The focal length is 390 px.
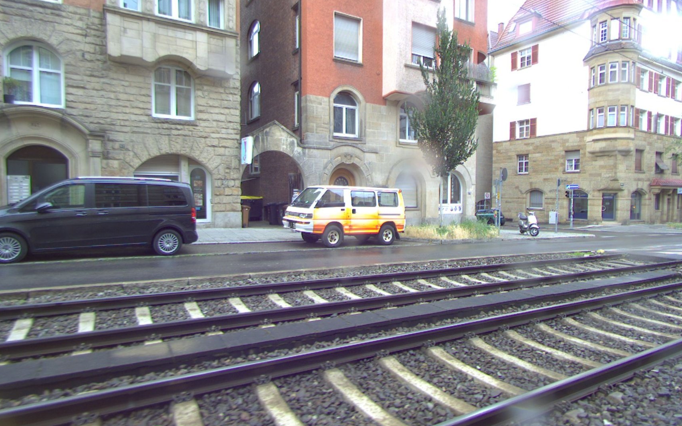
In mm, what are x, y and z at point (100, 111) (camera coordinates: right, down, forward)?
(-8063, -3262, 13146)

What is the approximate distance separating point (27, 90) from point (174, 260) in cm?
810

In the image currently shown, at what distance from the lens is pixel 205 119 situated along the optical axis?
14.9m

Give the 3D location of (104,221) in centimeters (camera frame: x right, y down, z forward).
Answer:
(-559, 19, 931)

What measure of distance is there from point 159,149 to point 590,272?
45.2 feet

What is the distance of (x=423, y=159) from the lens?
16865 millimetres

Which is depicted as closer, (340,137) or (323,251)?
(323,251)

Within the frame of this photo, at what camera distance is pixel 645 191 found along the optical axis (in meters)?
34.1

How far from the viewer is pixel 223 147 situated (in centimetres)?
1533

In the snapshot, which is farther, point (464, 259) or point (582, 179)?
point (582, 179)

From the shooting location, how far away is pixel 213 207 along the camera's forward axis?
602 inches

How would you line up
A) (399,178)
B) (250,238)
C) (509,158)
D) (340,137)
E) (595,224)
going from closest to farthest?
(250,238) < (340,137) < (399,178) < (595,224) < (509,158)

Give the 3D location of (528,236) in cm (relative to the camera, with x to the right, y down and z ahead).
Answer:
(858, 103, 1814)

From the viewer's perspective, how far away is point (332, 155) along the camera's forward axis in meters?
18.0

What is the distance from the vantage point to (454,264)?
974cm

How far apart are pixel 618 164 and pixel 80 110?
3602 cm

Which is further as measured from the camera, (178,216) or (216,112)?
(216,112)

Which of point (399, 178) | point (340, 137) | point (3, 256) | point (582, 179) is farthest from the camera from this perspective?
point (582, 179)

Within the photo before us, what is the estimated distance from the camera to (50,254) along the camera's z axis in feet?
30.6

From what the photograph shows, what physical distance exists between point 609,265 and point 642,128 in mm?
29954

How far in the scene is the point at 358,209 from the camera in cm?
1319

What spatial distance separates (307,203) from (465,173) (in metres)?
13.2

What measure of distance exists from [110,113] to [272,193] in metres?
8.78
